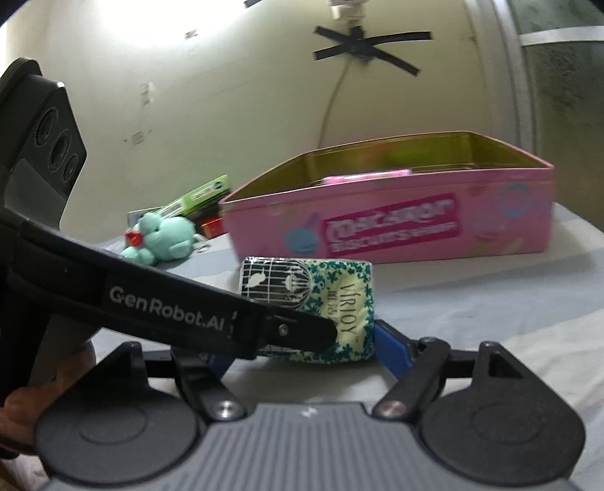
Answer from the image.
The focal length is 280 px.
1. Let me check the distance from the green box @ (204, 195) to the teal plush toy @ (162, 238). Measure in cm. Write numbers in words.
nine centimetres
2. Let me check the distance from the spot at pixel (345, 231) to the spot at pixel (209, 71). Measure in cm. Write numbers in words.
forty-five centimetres
3. Let me check the distance from the spot at pixel (232, 144) to the spot at pixel (411, 269). Measure in cm. Write numbers in words.
forty-four centimetres
4. Let me check the distance from the spot at pixel (274, 23) to the spot at pixel (353, 267). Measure in cm. Write numbers in words.
fifty centimetres
5. From the camera's point of view, how much farther is the spot at pixel (209, 71) than the teal plush toy @ (162, 238) in cm? Write numbers in words.
nine centimetres
